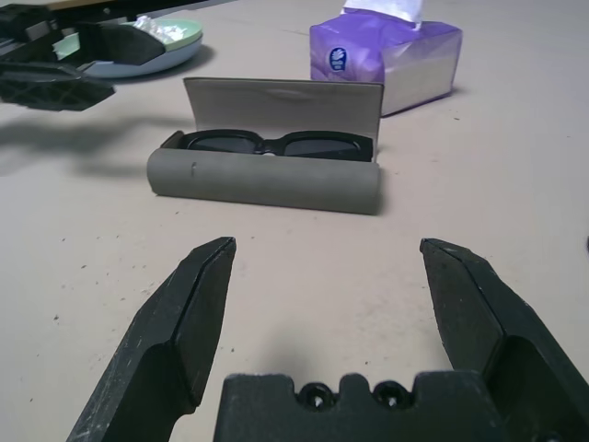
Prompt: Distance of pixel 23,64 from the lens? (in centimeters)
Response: 24.6 centimeters

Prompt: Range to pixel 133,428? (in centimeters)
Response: 6.8 centimeters

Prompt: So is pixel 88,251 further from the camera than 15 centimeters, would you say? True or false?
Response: True

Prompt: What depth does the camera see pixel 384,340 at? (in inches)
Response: 6.3 inches

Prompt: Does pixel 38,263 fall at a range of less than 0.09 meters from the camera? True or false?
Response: False

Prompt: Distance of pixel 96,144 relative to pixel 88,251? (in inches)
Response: 5.6 inches

